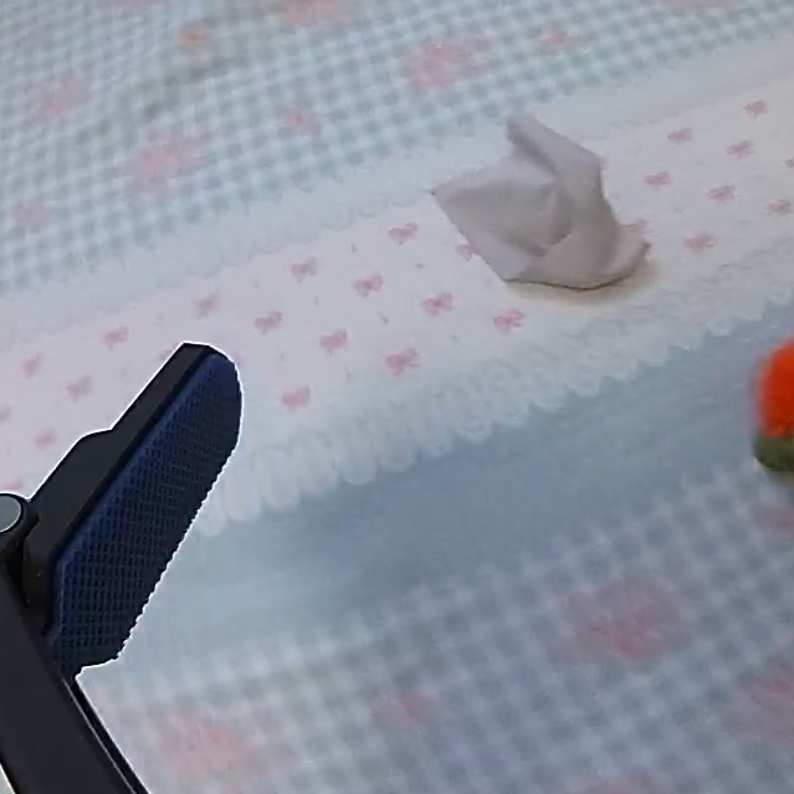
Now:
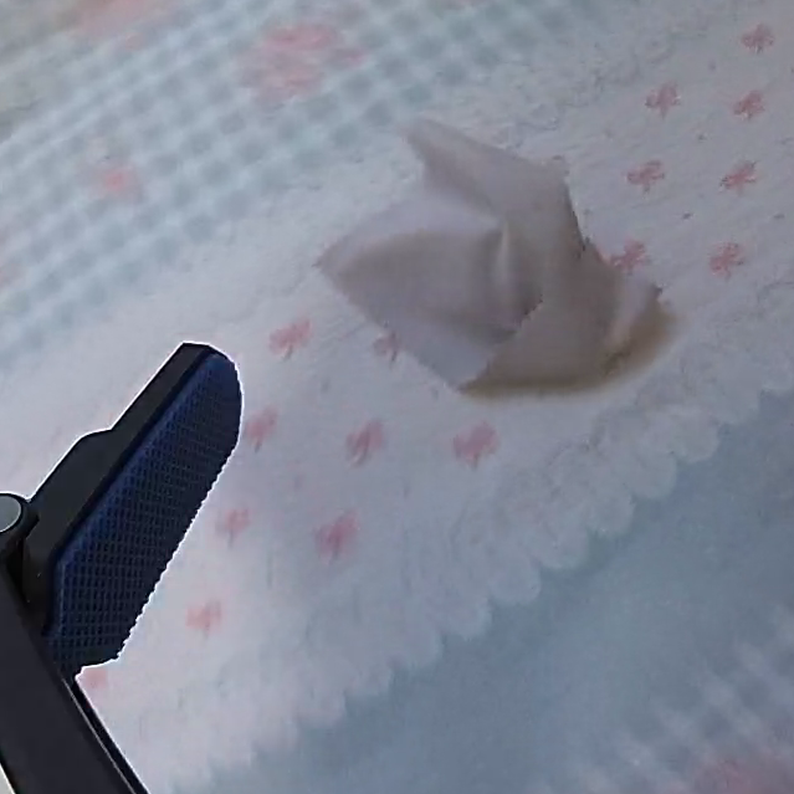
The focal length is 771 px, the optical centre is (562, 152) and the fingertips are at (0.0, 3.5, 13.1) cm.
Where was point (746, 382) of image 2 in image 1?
[696, 322]
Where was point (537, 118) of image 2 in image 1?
[592, 132]
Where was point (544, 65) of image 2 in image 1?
[604, 99]
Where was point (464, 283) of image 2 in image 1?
[524, 215]
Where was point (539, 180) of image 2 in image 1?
[586, 160]
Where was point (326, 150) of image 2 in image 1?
[450, 125]
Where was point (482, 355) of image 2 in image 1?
[524, 262]
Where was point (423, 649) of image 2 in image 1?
[440, 445]
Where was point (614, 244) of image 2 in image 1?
[626, 216]
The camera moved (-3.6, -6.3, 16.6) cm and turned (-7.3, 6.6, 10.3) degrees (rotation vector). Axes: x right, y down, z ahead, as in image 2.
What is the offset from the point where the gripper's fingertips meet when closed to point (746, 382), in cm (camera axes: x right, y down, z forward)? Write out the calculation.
In image 1: (696, 322)
Lens distortion: small
With the camera's turn undone = (696, 322) rotated by (7.3, -6.6, -10.3) degrees = (623, 202)
Shift in y = 202 - 382 = -180 px
Pixels from centre = 202 - 152 = 50 px
Depth = (focal length * move down - pixels from centre * move ahead) / shift = (771 * (-6.3) - 50 * 16.6) / (-180) = (-4857.3 - 830) / (-180) = -5687.3 / (-180) = 31.6 cm
Right of the camera: about 7.9 cm
Down from the camera: about 9.9 cm
Offset = (right, down, depth) - fingertips = (7.9, 9.9, 31.6) - (0.0, 3.5, 13.1) = (7.9, 6.4, 18.5) cm
Between the fingers? no
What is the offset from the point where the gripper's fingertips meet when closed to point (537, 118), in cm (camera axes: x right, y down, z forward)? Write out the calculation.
In image 1: (592, 132)
Lens distortion: small
With the camera's turn undone = (592, 132) rotated by (7.3, -6.6, -10.3) degrees = (490, 36)
Shift in y = 36 - 118 = -82 px
Pixels from centre = 36 - 152 = -116 px
Depth = (focal length * move down - pixels from centre * move ahead) / shift = (771 * (-6.3) - (-116) * 16.6) / (-82) = (-4857.3 - (-1925.6)) / (-82) = -2931.7 / (-82) = 35.8 cm
Right of the camera = (x - centre x) * depth / focal length = (537 - 562) * 35.8 / 771 = -1.2 cm
Down from the camera = (y - centre y) * depth / focal length = (118 - 152) * 35.8 / 771 = -1.6 cm
Offset = (right, down, depth) - fingertips = (-1.2, -1.6, 35.8) - (0.0, 3.5, 13.1) = (-1.2, -5.1, 22.7) cm
Between the fingers? no
